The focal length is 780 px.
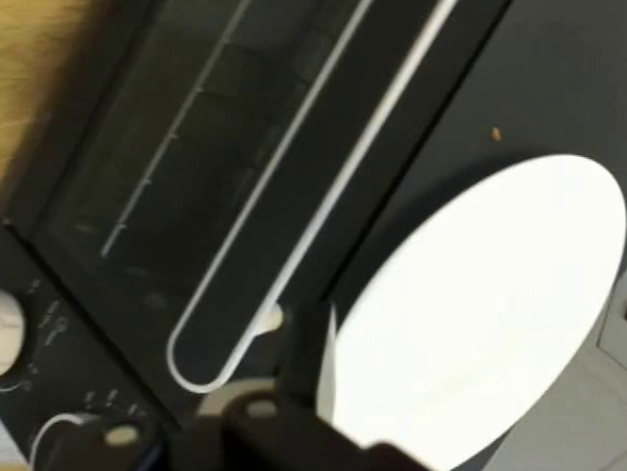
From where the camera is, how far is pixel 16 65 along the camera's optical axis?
0.392 m

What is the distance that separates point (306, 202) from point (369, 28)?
0.202 ft

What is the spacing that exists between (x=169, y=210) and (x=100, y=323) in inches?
2.27

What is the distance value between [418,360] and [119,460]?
0.854 ft

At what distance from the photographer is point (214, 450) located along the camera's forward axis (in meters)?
0.115

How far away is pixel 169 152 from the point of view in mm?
352

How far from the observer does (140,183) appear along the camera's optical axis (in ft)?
1.184

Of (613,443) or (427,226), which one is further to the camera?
(613,443)

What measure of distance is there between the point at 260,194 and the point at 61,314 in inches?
5.48

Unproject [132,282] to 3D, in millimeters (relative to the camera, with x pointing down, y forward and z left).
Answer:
(20, 351, 77)

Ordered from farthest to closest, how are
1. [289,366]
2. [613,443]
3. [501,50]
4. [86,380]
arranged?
[613,443] > [86,380] > [501,50] > [289,366]

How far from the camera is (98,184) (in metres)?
0.374

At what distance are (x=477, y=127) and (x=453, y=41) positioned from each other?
3.7cm

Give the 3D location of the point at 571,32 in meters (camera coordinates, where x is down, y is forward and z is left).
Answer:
(-0.076, 0.285, -0.097)

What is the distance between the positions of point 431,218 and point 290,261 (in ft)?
0.199

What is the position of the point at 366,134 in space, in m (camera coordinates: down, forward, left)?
(-0.033, 0.256, -0.018)

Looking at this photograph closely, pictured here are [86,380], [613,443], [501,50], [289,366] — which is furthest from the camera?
[613,443]

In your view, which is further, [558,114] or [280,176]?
[558,114]

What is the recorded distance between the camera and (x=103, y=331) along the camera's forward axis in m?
0.352

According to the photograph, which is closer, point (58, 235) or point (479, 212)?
point (479, 212)

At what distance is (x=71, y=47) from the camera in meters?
0.400

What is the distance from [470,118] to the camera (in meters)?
0.282

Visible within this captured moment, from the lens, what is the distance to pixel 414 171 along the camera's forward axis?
28.1 centimetres
